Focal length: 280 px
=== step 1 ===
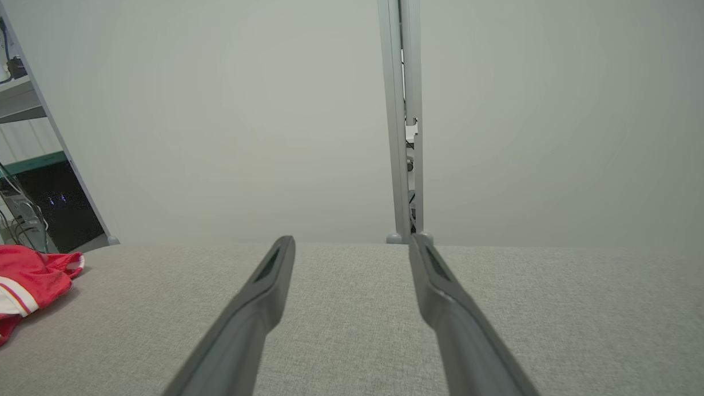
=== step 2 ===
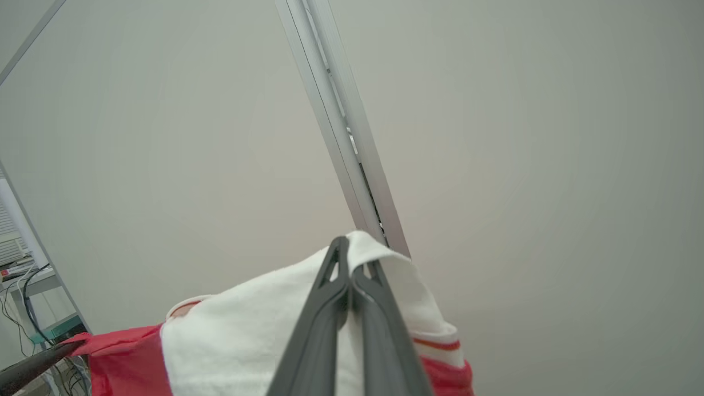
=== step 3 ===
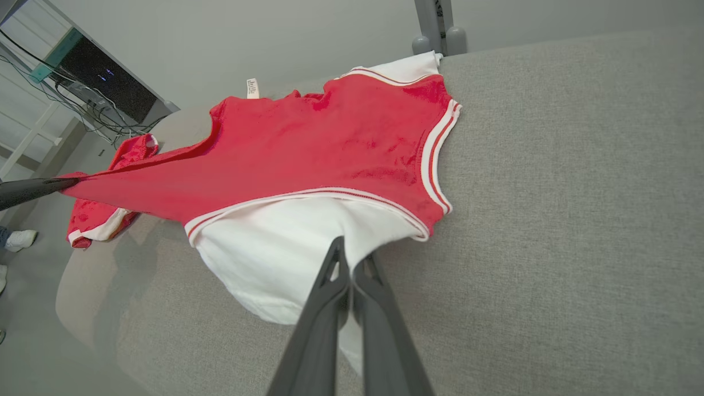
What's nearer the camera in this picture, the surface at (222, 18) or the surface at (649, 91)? The surface at (649, 91)
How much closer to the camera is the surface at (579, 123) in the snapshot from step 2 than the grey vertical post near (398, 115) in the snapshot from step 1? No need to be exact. 10 in
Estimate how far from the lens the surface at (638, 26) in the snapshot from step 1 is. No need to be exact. 17 in
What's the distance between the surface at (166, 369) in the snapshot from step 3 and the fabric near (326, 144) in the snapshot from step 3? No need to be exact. 12 in
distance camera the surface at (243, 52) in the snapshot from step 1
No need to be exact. 24 in
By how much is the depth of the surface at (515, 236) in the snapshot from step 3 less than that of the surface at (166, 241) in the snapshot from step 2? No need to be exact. 17 in
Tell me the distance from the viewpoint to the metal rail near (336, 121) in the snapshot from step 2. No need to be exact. 17 in
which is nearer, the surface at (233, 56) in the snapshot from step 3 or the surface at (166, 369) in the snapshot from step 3 The surface at (166, 369) in the snapshot from step 3
